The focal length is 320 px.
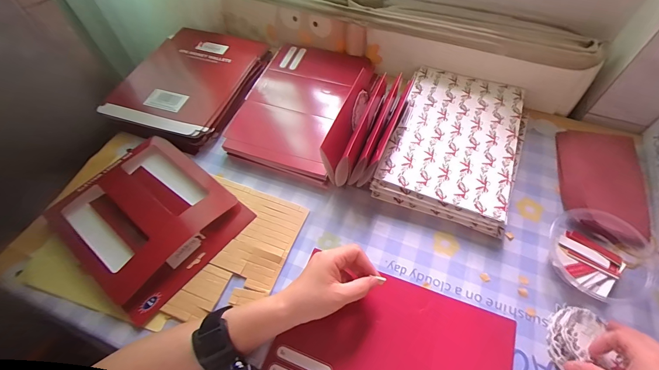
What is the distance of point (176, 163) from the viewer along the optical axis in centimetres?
51.0

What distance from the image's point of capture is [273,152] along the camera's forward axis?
0.54 m

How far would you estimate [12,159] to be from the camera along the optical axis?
79.9cm

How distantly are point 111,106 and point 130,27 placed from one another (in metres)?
0.46

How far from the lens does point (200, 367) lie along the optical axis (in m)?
0.33

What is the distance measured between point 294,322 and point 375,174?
219mm

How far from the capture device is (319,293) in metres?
0.34

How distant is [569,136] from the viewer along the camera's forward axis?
519mm

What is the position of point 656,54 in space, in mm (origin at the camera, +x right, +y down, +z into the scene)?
(444, -177, 439)

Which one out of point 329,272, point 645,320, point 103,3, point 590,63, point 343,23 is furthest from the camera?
point 103,3

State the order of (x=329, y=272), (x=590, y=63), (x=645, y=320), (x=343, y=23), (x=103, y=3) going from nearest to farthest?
(x=329, y=272) < (x=645, y=320) < (x=590, y=63) < (x=343, y=23) < (x=103, y=3)

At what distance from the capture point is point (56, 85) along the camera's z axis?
28.52 inches

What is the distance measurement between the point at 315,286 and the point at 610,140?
0.51m

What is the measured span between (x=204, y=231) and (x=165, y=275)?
0.07 meters

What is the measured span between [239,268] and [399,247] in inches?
8.37

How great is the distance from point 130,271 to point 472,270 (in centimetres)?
43.0

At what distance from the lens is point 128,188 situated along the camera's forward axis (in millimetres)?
463

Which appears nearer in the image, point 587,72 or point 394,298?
point 394,298

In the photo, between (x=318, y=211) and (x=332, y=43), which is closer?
(x=318, y=211)

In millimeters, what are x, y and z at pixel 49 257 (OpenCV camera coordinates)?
(-367, 96, 426)

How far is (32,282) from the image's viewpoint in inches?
16.47

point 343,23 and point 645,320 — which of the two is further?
point 343,23

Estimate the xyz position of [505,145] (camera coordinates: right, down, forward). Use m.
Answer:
(0.259, -0.059, 0.476)
